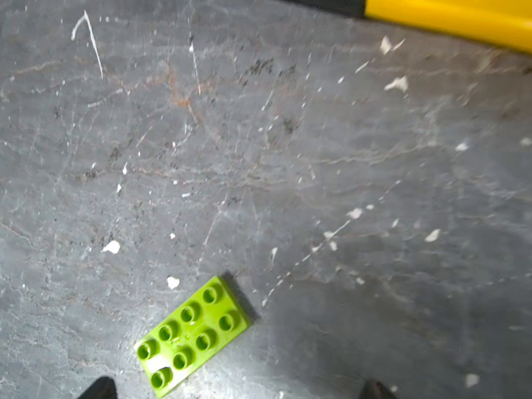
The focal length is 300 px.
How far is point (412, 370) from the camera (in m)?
0.14
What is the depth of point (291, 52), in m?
0.19
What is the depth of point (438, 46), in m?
0.17
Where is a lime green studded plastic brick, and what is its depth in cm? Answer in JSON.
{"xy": [208, 321], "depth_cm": 16.4}
